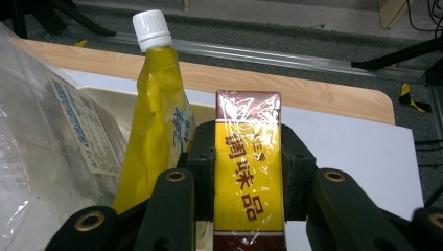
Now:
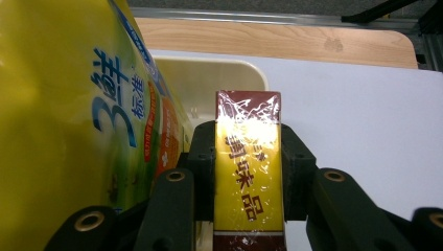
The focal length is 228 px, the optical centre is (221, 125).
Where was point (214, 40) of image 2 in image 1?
[230, 84]
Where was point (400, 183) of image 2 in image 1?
hidden
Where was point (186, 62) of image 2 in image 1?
[208, 107]
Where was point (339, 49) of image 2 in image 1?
[330, 101]
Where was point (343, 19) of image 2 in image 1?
[352, 64]
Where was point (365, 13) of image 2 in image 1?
[373, 61]
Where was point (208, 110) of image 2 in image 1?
hidden
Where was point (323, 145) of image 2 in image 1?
hidden
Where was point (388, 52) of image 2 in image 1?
[371, 107]
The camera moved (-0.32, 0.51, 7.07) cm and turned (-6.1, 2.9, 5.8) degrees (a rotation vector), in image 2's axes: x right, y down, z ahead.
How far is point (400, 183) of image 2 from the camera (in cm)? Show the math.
Match in image 1: hidden, so can't triangulate
Depth ≈ 22.0 cm
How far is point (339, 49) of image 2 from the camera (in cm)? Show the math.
Match in image 1: (330, 101)
Lens distortion: small
Corrected for the turn = (330, 101) rotated by (6.1, -2.9, -5.8) degrees = (314, 67)
Disparity in x = 314 - 339 = -25 px
Pixels from centre = 314 - 221 = 93 px
Depth = (focal length × move right - pixels from centre × move ahead) / disparity = (228 × (-0.32) - 93 × 7.07) / (-25) = (-72.96 - 657.51) / (-25) = -730.47 / (-25) = 29.2 cm
